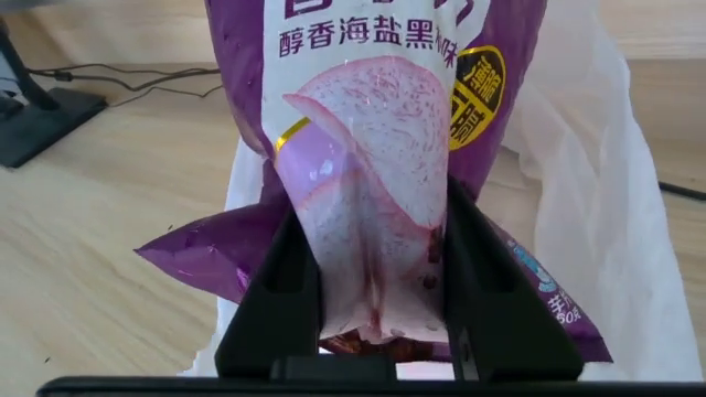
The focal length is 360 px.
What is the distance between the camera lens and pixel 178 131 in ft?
1.67

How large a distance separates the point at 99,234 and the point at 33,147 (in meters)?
0.27

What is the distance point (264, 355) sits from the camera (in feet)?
0.22

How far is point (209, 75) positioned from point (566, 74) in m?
0.56

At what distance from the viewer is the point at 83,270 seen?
1.124 ft

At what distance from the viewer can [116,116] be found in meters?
0.58

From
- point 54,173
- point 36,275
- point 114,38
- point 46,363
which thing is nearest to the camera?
point 46,363

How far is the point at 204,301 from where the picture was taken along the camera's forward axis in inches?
11.60

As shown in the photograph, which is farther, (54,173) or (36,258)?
(54,173)

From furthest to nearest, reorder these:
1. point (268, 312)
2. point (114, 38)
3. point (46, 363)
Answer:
point (114, 38) → point (46, 363) → point (268, 312)

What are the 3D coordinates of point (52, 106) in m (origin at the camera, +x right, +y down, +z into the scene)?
(-0.511, -0.156, 0.614)

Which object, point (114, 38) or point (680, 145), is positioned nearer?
point (680, 145)

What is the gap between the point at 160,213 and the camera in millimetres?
386

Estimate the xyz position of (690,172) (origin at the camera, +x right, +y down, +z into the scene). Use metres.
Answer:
(0.261, -0.019, 0.278)

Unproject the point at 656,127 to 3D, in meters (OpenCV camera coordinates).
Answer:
(0.269, -0.062, 0.317)

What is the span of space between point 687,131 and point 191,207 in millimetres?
467

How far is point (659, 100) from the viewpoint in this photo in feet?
1.10

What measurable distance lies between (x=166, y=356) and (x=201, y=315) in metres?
0.04

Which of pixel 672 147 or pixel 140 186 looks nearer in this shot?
pixel 672 147

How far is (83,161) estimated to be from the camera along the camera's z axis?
49.1 centimetres

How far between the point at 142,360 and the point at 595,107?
381mm

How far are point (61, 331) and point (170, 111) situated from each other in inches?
14.31

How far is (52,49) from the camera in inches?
34.45
